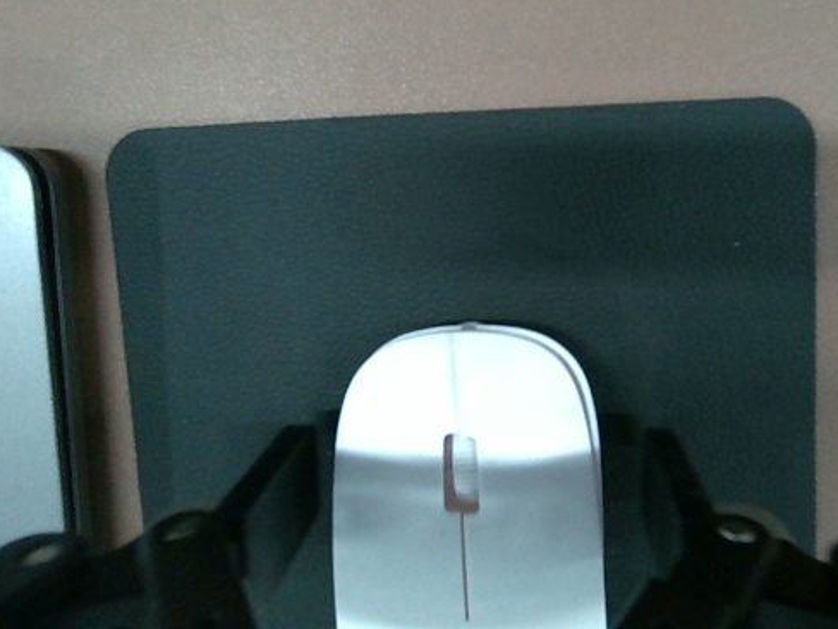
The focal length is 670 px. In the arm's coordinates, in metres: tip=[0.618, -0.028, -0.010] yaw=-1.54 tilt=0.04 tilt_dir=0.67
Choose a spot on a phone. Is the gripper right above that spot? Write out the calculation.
Phone: at (24, 483)
Going straight down, the gripper lands at: (478, 475)
Gap right in the image ≈ -0.100 m
Gap up in the image ≈ 0.007 m
Image right, in the arm's axes = (cos(yaw), sin(yaw)) = (cos(-1.54), sin(-1.54)) = (0.031, -1.000)
Image up, in the arm's axes = (-sin(yaw), cos(yaw)) = (1.000, 0.031)
Move = gap right * image right + gap up * image up = -0.100 * (0.031, -1.000) + 0.007 * (1.000, 0.031) = (0.004, 0.100) m
New position = tip + move = (0.618, -0.028) + (0.004, 0.100) = (0.622, 0.072) m
Distance to move = sqrt(0.004^2 + 0.100^2) = 0.100 m
Lined up (within 0.02 m)? 0.100 >= 0.02, so no
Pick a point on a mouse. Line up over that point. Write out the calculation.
Mouse: at (467, 475)
Going straight down, the gripper lands at: (478, 475)
Gap right in the image ≈ 0.001 m
Gap up in the image ≈ 0.013 m
Image right, in the arm's axes = (cos(yaw), sin(yaw)) = (cos(-1.54), sin(-1.54)) = (0.031, -1.000)
Image up, in the arm's axes = (-sin(yaw), cos(yaw)) = (1.000, 0.031)
Move = gap right * image right + gap up * image up = 0.001 * (0.031, -1.000) + 0.013 * (1.000, 0.031) = (0.013, -0.001) m
New position = tip + move = (0.618, -0.028) + (0.013, -0.001) = (0.631, -0.029) m
Distance to move = sqrt(0.013^2 + (-0.001)^2) = 0.013 m
Lined up to begin with (within 0.02 m)? 0.013 < 0.02, so yes
